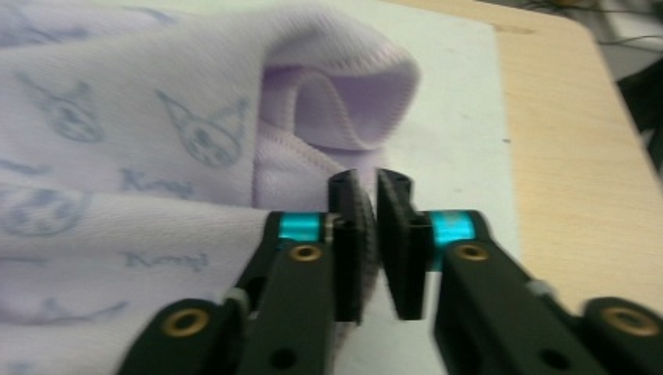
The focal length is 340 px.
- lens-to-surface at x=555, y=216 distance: 17.4 cm.
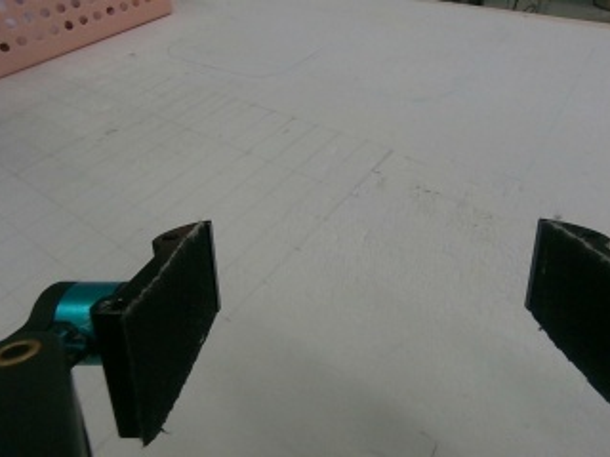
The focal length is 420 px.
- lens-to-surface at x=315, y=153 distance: 25.8 cm.
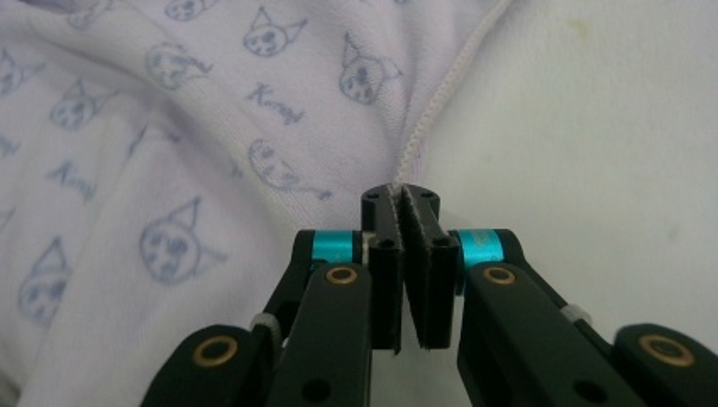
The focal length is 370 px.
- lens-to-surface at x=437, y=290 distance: 7.6 cm.
